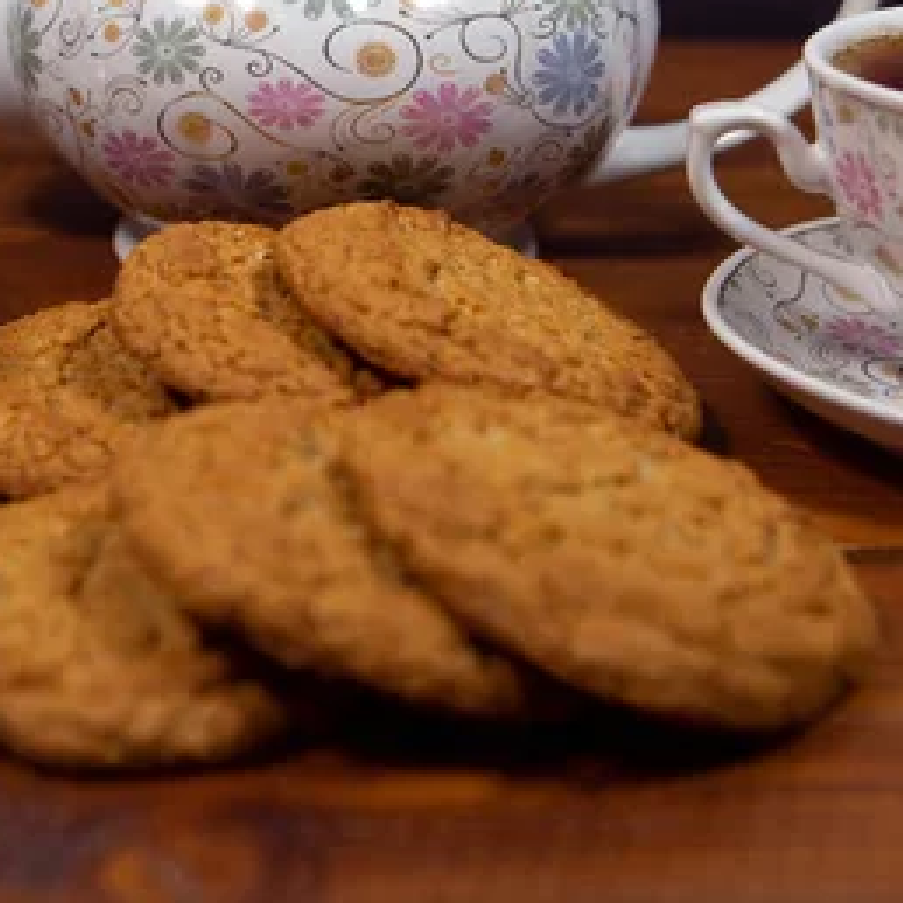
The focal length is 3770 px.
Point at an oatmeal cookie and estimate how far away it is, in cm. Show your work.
Location: (614, 554)
Opposite edges: (348, 435), (859, 673)
Apparent span = sqrt((859 - 348)^2 + (673 - 435)^2) = 564 px
Real span ≈ 9.0 cm
Depth = focal length * real span / apparent span = 3770 * 9.0 / 564 = 60.2 cm
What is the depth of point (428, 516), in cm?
59.9
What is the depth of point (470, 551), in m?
0.594
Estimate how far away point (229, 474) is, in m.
0.612
